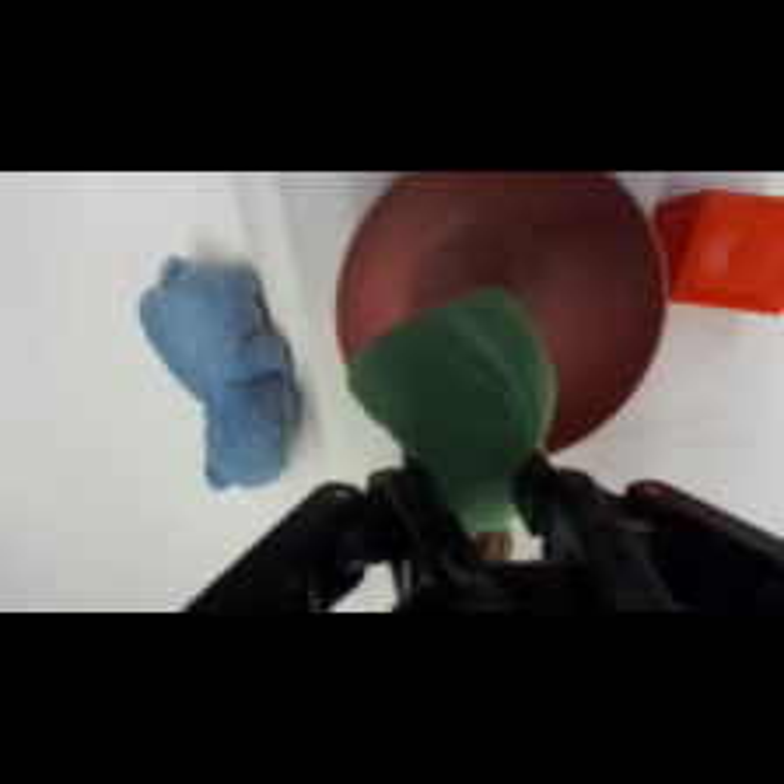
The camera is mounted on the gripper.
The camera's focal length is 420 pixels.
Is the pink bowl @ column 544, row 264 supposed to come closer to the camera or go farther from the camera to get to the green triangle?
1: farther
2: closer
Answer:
2
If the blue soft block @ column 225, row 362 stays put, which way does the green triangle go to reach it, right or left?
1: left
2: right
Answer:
1
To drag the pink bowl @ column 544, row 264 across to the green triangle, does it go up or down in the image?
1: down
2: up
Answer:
1
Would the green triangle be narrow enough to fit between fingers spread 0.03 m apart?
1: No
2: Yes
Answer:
1
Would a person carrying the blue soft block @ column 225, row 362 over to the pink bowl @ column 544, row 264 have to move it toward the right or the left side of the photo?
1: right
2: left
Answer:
1
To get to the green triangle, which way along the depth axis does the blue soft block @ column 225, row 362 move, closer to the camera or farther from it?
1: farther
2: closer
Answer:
2
